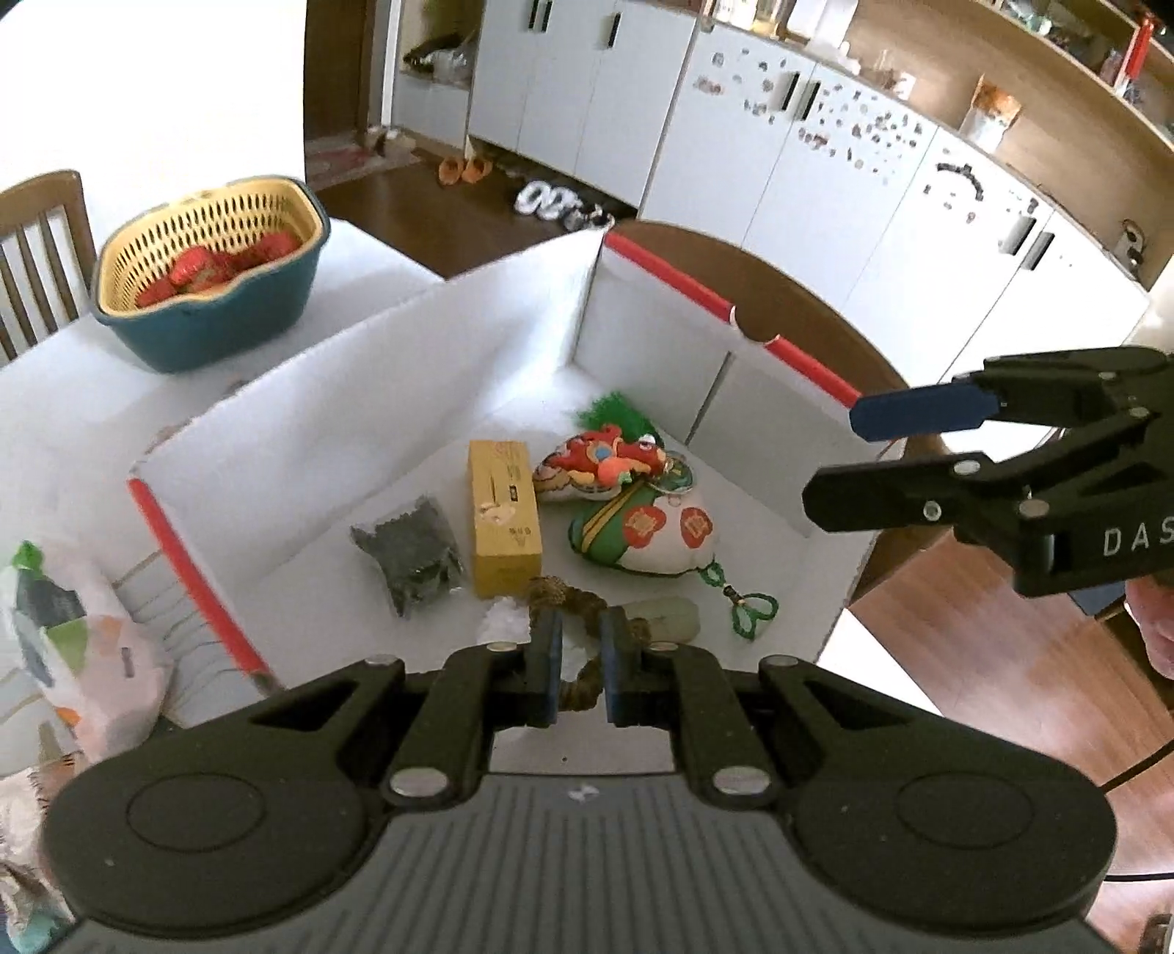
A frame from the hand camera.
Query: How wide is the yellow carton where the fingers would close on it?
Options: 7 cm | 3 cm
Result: 3 cm
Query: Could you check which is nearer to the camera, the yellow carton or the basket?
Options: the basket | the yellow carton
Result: the yellow carton
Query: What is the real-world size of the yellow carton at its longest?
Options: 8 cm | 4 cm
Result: 8 cm
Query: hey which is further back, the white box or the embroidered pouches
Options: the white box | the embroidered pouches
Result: the embroidered pouches
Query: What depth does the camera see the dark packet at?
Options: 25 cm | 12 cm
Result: 25 cm
